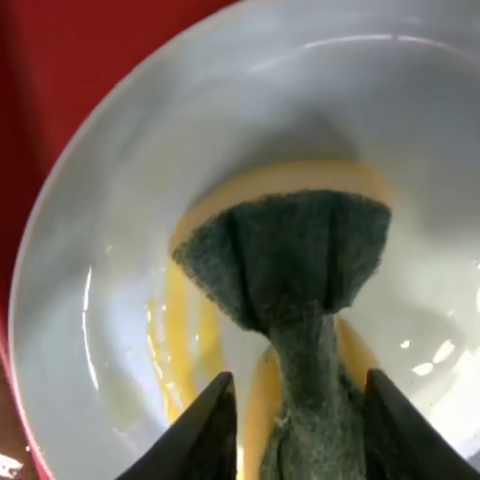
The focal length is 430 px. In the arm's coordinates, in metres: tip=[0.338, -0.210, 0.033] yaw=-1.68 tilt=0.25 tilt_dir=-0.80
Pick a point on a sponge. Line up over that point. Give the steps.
Sponge: at (278, 244)
Going straight down, the gripper lands at: (300, 394)
Gap right in the image ≈ -0.003 m
Gap up in the image ≈ 0.031 m
Image right, in the arm's axes = (cos(yaw), sin(yaw)) = (cos(-1.68), sin(-1.68)) = (-0.109, -0.994)
Image up, in the arm's axes = (-sin(yaw), cos(yaw)) = (0.994, -0.109)
Move = gap right · image right + gap up · image up = -0.003 · (-0.109, -0.994) + 0.031 · (0.994, -0.109) = (0.031, 0.000) m
Target = tip + move = (0.338, -0.210) + (0.031, 0.000) = (0.369, -0.210) m
Distance to move = √(0.031² + 0.000²) = 0.031 m
Lined up before the move (within 0.02 m)? 0.031 ≥ 0.02, so no
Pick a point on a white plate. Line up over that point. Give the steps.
White plate: at (464, 92)
Going straight down, the gripper lands at: (300, 394)
Gap right in the image ≈ 0.052 m
Gap up in the image ≈ 0.066 m
Image right, in the arm's axes = (cos(yaw), sin(yaw)) = (cos(-1.68), sin(-1.68)) = (-0.109, -0.994)
Image up, in the arm's axes = (-sin(yaw), cos(yaw)) = (0.994, -0.109)
Move = gap right · image right + gap up · image up = 0.052 · (-0.109, -0.994) + 0.066 · (0.994, -0.109) = (0.060, -0.059) m
Target = tip + move = (0.338, -0.210) + (0.060, -0.059) = (0.398, -0.269) m
Distance to move = √(0.060² + (-0.059)²) = 0.084 m
Lined up before the move (within 0.02 m)? 0.084 ≥ 0.02, so no
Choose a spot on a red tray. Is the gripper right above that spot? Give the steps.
Red tray: at (16, 62)
Going straight down, the gripper lands at: (300, 394)
Gap right in the image ≈ -0.063 m
Gap up in the image ≈ 0.072 m
Image right, in the arm's axes = (cos(yaw), sin(yaw)) = (cos(-1.68), sin(-1.68)) = (-0.109, -0.994)
Image up, in the arm's axes = (-sin(yaw), cos(yaw)) = (0.994, -0.109)
Move = gap right · image right + gap up · image up = -0.063 · (-0.109, -0.994) + 0.072 · (0.994, -0.109) = (0.078, 0.055) m
Target = tip + move = (0.338, -0.210) + (0.078, 0.055) = (0.416, -0.155) m
Distance to move = √(0.078² + 0.055²) = 0.095 m
Lined up (within 0.02 m)? 0.095 ≥ 0.02, so no
